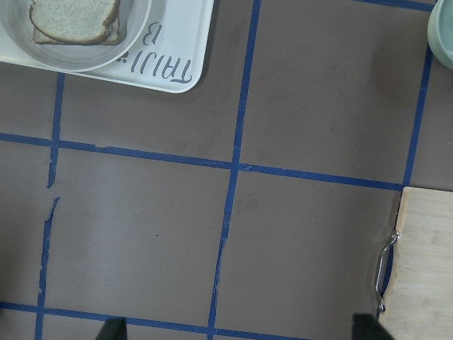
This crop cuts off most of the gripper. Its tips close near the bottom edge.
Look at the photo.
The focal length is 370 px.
which way to nudge the arm for the bread located at <67, 21>, left or right
Answer: My answer: left.
From the fingertips, how far forward (along the gripper axis) is the bread located at <67, 21>?
Answer: About 30.8 centimeters along the axis.
